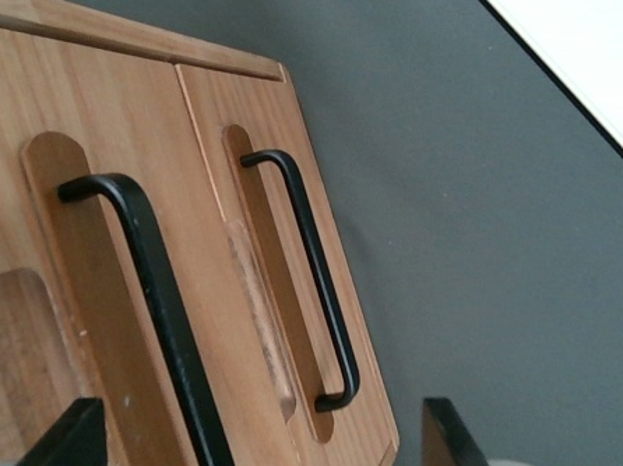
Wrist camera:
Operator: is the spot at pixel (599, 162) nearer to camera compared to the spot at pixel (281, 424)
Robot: nope
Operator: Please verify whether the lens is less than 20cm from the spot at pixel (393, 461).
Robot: nope
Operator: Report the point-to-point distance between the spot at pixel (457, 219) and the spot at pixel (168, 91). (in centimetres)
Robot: around 24.5cm
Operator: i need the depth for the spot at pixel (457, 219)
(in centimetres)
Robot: around 41.9cm
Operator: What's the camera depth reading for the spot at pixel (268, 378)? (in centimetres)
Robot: around 29.5cm
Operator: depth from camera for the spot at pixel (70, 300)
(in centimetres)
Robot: around 18.5cm
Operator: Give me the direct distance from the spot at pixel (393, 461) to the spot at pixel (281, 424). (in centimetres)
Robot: around 18.3cm
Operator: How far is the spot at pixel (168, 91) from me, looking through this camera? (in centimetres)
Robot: around 27.2cm
